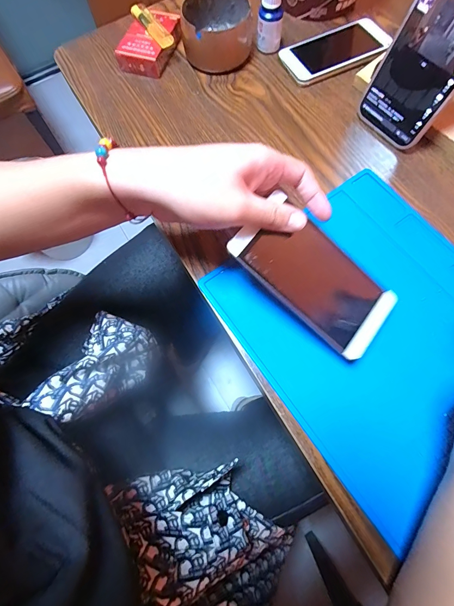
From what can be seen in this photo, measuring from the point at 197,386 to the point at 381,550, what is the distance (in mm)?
804

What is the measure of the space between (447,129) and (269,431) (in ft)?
1.475

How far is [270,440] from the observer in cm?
47.6

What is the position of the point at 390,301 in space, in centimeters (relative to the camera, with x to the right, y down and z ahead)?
(14.2, -0.2, 27.2)

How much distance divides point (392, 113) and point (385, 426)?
1.059 feet

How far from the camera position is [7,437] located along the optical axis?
0.251m

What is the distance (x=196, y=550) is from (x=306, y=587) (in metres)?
0.690

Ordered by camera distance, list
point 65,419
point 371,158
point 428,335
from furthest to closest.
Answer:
1. point 371,158
2. point 65,419
3. point 428,335

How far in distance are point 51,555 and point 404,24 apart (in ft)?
1.725

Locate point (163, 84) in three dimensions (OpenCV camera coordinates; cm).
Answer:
(-8.3, -28.3, 39.3)

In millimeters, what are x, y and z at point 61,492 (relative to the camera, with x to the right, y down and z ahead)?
(-130, 148, 249)

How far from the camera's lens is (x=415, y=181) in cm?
34.0

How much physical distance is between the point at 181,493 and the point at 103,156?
36.0 cm

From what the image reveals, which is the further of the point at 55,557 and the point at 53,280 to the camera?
the point at 53,280

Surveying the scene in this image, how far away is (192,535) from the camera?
0.364 metres

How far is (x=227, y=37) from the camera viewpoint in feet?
1.211

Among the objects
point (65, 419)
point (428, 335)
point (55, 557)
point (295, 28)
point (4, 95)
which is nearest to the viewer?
point (55, 557)

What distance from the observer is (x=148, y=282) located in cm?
56.7

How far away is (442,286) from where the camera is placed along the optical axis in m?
0.299

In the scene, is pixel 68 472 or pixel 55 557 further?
pixel 68 472

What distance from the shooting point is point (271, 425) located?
489mm

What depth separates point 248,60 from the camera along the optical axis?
39.8 cm

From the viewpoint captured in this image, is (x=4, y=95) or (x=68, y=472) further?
(x=4, y=95)
